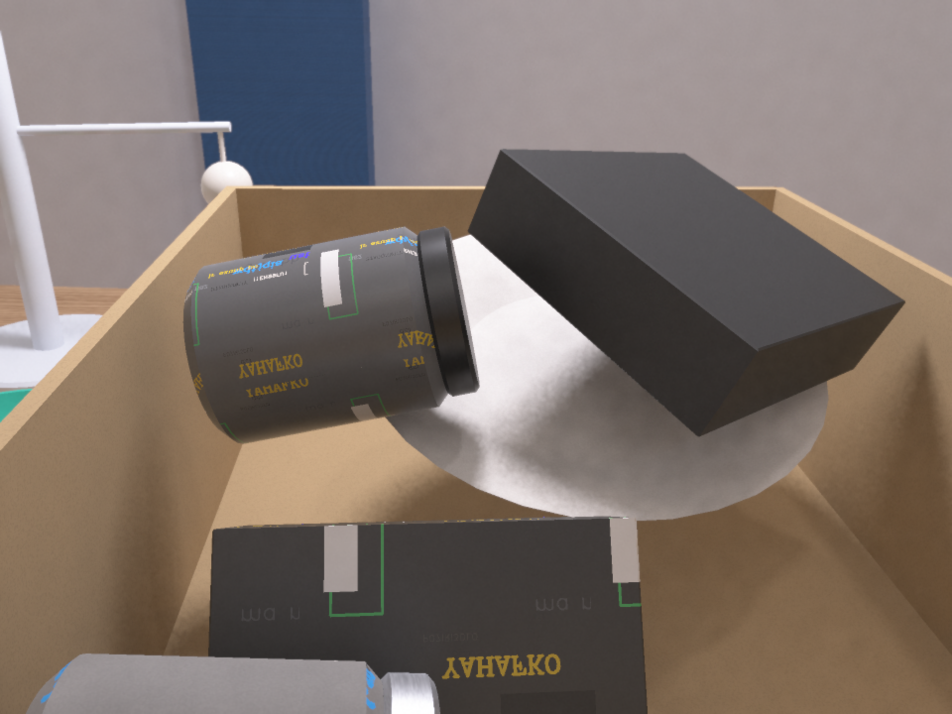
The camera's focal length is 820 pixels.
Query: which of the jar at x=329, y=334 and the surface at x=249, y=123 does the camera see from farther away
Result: The surface at x=249, y=123 is further away.
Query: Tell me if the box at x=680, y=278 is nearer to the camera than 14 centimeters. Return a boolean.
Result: false
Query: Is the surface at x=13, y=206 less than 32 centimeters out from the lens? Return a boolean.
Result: false
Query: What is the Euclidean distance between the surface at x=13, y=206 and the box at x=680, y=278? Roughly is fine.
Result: Somewhere around 55 centimeters.
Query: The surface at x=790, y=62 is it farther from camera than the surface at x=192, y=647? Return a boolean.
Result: true
